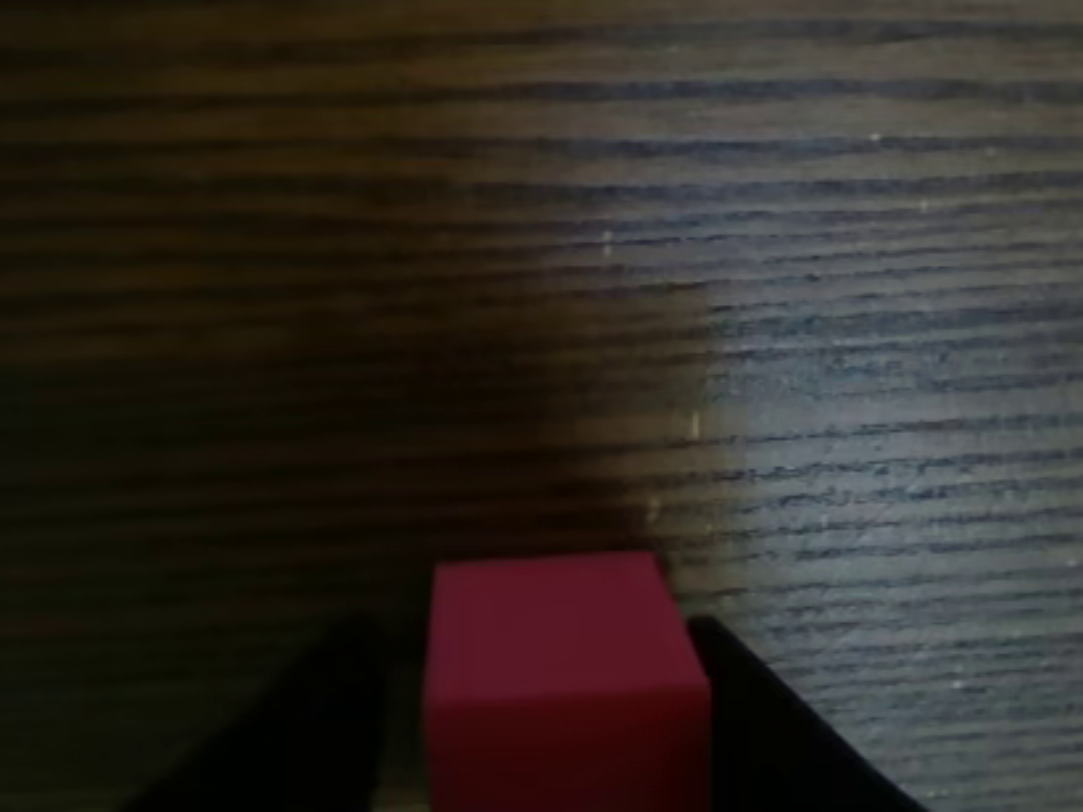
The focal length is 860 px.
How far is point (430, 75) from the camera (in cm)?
8.9
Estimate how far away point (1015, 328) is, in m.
0.098
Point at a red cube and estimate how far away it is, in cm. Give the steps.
Pixel: (570, 702)
Opposite edges: (425, 689), (707, 689)
Span in pixels = 707 − 425 = 282 px
True span ≈ 2.5 cm
Distance from the camera = focal length × true span ÷ span in pixels = 860 × 2.5 ÷ 282 = 7.6 cm
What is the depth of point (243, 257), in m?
0.092
